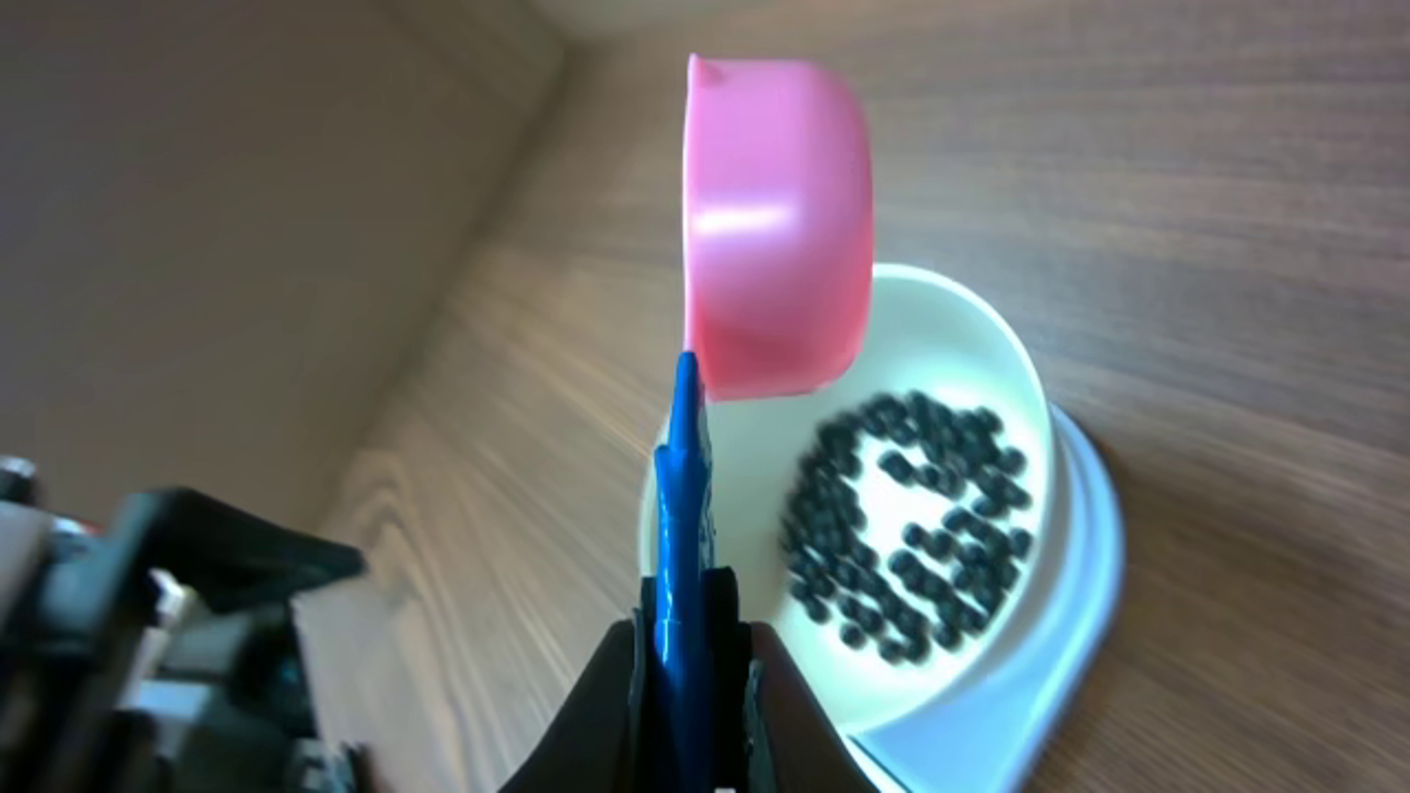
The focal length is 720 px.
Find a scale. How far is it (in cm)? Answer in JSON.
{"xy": [961, 745], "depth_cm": 25.7}
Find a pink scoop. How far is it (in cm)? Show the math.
Pixel: (776, 128)
Endpoints: (777, 60), (777, 395)
Apparent span = 395 − 60 = 335 px
Real span ≈ 6.3 cm
Distance from the camera = focal length × real span ÷ apparent span = 720 × 6.3 ÷ 335 = 13.5 cm
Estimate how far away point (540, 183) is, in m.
0.82
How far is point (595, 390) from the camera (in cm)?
56.7
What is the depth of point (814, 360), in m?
0.13
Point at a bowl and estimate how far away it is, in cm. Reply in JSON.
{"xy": [941, 349], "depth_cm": 27.9}
